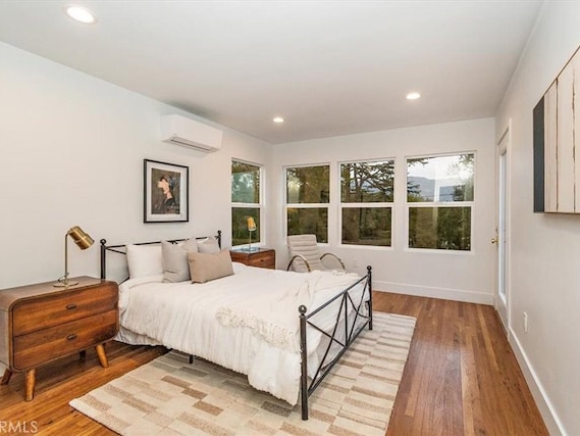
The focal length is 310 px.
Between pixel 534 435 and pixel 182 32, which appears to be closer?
pixel 534 435

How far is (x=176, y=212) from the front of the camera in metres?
3.87

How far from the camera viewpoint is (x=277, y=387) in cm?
193

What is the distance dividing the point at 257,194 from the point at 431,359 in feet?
12.6

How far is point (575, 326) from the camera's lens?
1.51 metres

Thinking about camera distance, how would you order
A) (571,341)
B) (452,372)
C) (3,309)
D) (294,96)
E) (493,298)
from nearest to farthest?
1. (571,341)
2. (3,309)
3. (452,372)
4. (294,96)
5. (493,298)

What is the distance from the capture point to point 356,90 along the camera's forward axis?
3307 millimetres

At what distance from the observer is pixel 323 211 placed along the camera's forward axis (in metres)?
5.58

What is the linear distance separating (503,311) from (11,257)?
477 centimetres

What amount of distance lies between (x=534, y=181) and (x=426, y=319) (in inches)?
86.4

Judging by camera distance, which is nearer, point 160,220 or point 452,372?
point 452,372

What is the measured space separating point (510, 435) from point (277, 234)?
4493 mm

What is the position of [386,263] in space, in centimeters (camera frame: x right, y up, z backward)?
(156, -74, -499)

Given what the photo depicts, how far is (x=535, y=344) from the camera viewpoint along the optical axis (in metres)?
2.16

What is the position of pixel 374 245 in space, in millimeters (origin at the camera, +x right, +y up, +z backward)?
(1397, -454, -5130)

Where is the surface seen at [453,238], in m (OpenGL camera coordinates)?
(2.42, -0.30, -4.61)

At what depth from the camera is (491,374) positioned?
2440 mm

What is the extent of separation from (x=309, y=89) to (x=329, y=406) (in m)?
2.88

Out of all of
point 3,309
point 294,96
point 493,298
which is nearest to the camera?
point 3,309

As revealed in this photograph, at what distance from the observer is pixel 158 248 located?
3.30 meters

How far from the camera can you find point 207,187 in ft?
14.2

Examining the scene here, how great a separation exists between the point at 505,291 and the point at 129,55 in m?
4.46

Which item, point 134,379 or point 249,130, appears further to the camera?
point 249,130
